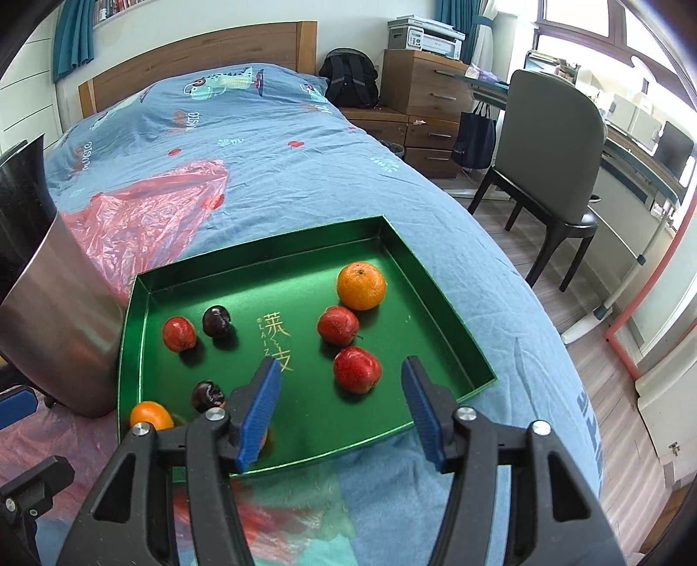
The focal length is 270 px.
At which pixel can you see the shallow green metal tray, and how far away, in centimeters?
(440, 304), 23.3 centimeters

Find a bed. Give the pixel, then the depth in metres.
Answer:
(270, 144), 0.575 metres

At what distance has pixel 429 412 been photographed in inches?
3.15

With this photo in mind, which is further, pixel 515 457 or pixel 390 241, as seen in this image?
pixel 390 241

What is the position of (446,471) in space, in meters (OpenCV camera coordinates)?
(0.032, 0.054, 0.063)

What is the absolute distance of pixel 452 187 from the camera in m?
1.55

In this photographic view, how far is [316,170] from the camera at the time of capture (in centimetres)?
46.1

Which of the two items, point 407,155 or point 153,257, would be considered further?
point 407,155

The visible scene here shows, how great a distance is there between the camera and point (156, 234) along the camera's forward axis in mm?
302

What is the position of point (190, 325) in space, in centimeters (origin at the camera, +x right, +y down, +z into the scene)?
(-13.5, 3.0, 21.3)

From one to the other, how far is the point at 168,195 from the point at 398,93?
4.842 ft

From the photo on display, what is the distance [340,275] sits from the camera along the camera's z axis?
0.24m

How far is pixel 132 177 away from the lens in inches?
19.01

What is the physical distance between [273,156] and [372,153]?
0.742ft

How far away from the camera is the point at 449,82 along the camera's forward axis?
3.676 feet

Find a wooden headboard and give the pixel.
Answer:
(196, 57)

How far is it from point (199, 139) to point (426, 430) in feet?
2.94

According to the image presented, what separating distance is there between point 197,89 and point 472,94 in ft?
4.31

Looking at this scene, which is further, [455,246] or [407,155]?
[407,155]

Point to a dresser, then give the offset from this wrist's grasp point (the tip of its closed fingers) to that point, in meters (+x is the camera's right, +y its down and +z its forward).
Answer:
[424, 82], offset (0.474, -1.217, 0.983)

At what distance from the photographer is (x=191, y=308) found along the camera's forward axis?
248mm
